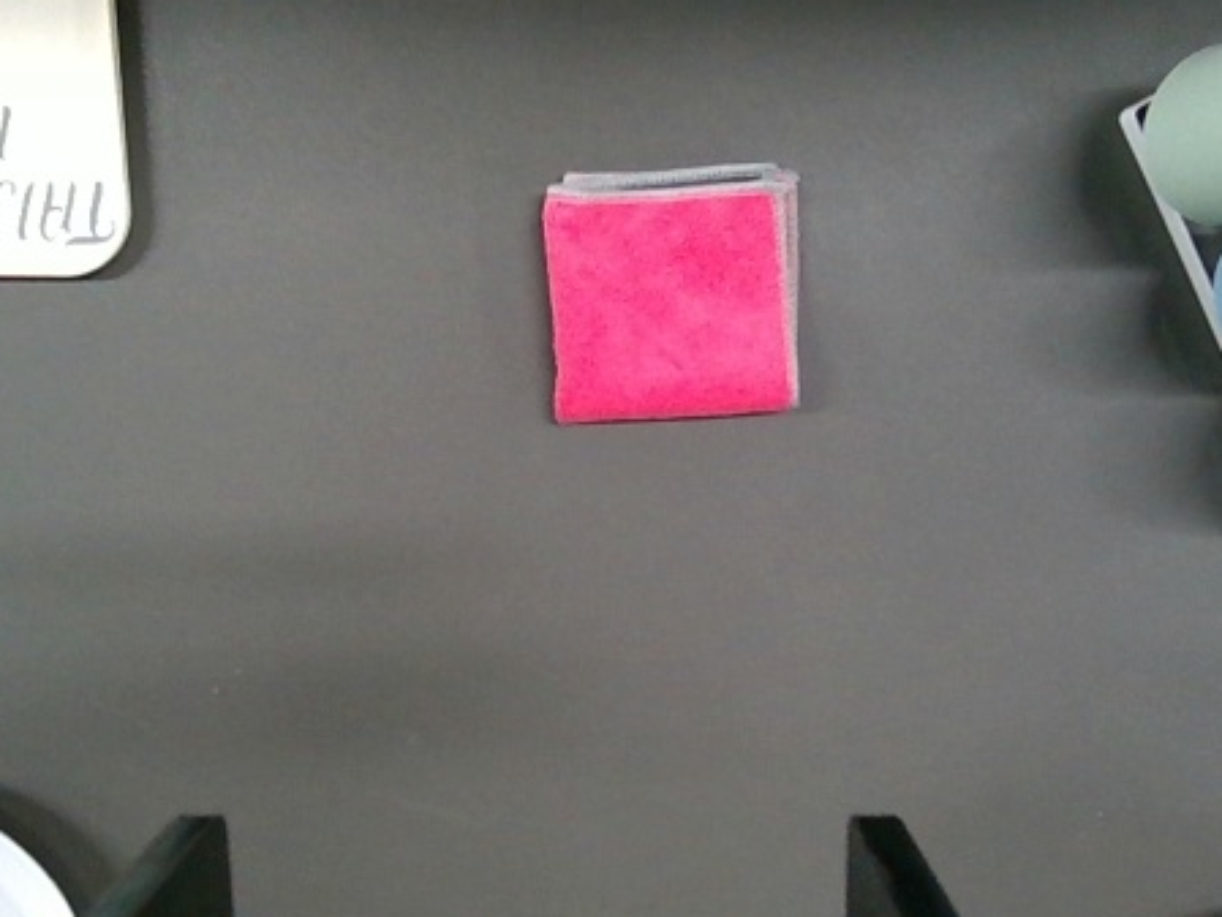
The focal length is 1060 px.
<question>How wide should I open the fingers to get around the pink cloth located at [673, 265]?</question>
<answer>4.7 in</answer>
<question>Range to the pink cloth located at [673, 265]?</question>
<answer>20.2 in</answer>
